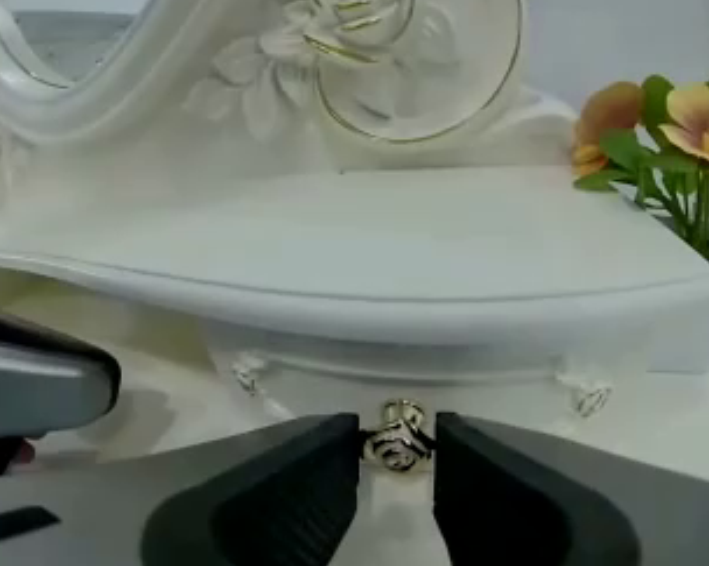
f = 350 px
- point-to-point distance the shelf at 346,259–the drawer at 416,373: 0.04 m
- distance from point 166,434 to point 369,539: 0.11 m
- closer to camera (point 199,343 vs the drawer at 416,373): the drawer at 416,373
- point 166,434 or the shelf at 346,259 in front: the shelf at 346,259
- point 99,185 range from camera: 0.26 m
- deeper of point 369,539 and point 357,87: point 357,87
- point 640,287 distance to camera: 0.07 m
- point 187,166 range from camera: 0.24 m
